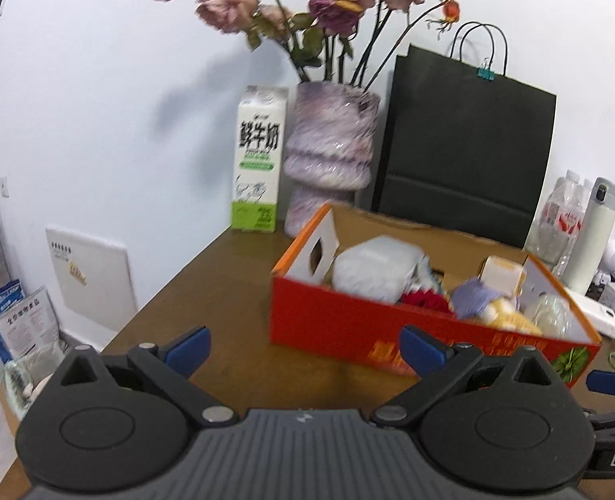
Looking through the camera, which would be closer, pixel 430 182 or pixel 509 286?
pixel 509 286

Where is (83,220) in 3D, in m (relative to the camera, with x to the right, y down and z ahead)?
(-0.649, -0.089, 0.676)

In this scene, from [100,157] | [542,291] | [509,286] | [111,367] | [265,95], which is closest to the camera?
[111,367]

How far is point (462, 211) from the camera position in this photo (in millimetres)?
396

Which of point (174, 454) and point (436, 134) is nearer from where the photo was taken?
point (174, 454)

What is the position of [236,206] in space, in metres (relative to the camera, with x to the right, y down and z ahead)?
(-0.113, -0.069, 0.462)

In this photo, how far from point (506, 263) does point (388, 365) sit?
0.162m

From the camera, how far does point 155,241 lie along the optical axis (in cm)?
65.2

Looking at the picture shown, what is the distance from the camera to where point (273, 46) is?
446 millimetres

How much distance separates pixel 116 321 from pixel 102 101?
0.667 metres

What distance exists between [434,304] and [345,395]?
105 millimetres

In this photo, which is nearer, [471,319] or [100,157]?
[471,319]

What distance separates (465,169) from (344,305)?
1.004ft

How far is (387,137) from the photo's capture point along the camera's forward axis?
1.293 ft

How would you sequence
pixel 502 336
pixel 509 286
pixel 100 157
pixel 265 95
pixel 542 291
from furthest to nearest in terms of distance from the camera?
pixel 100 157 → pixel 265 95 → pixel 542 291 → pixel 509 286 → pixel 502 336

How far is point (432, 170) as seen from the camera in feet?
1.269

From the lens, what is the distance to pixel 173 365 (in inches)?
3.91

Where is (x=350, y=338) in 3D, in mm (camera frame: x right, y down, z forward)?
(34, 70, 225)

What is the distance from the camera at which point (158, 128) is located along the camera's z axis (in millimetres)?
540

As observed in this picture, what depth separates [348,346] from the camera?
0.752 feet

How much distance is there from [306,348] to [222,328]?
0.266 feet

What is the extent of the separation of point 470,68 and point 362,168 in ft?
0.774

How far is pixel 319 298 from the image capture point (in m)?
0.216
